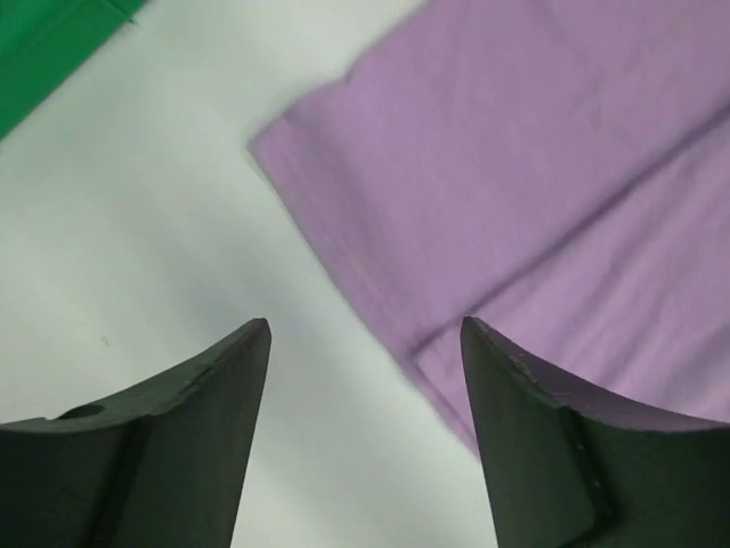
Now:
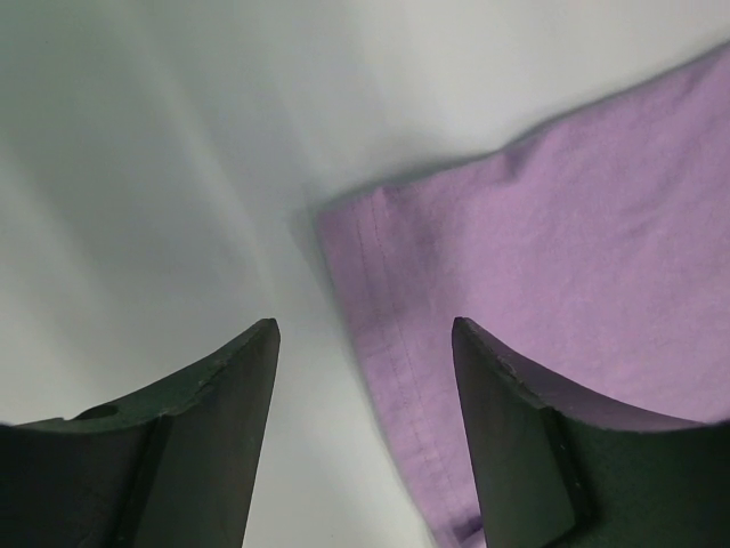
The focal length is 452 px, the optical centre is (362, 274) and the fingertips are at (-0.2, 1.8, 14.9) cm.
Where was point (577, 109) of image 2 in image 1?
[379, 39]
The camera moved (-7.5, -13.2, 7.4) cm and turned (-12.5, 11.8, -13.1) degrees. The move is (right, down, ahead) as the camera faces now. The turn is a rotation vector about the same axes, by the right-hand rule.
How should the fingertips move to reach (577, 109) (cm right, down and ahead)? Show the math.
In image 1: (379, 39)
Lens distortion: small
With the camera's turn undone = (379, 39) rotated by (12.5, -11.8, 13.1) degrees = (355, -104)
Disparity in x = 355 - 577 = -222 px
Pixels from centre = 355 - 362 = -7 px
Depth = (focal length * move right - pixels from centre * move ahead) / disparity = (452 * (-7.5) - (-7) * 7.4) / (-222) = (-3390 - (-51.8)) / (-222) = -3338.2 / (-222) = 15.0 cm
Right of the camera = (x - centre x) * depth / focal length = (577 - 362) * 15.0 / 452 = 7.1 cm
Down from the camera = (y - centre y) * depth / focal length = (109 - 274) * 15.0 / 452 = -5.5 cm
From the fingertips = (right, down, depth) - fingertips = (7.1, -5.5, 15.0) - (-0.2, 1.8, 14.9) = (7.3, -7.3, 0.1) cm
Between the fingers? no
